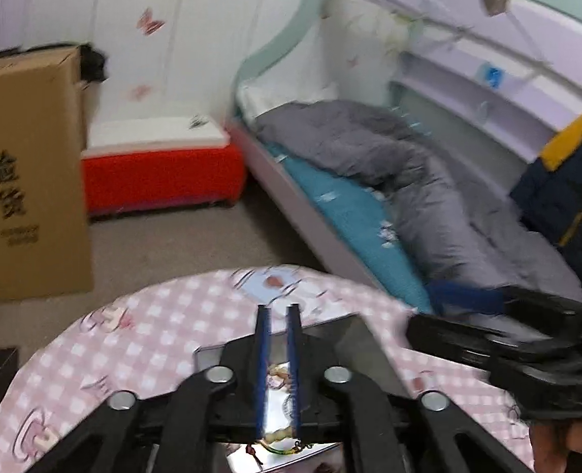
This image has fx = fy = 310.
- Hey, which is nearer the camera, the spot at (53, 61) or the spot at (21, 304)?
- the spot at (53, 61)
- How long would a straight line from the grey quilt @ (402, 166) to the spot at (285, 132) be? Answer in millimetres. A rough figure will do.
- 528 mm
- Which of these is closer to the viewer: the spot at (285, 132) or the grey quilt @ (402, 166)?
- the grey quilt @ (402, 166)
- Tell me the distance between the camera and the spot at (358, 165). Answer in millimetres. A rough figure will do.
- 1196 mm
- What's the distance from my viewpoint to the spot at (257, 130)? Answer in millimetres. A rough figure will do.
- 1376 mm
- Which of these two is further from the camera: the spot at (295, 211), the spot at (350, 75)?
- the spot at (350, 75)
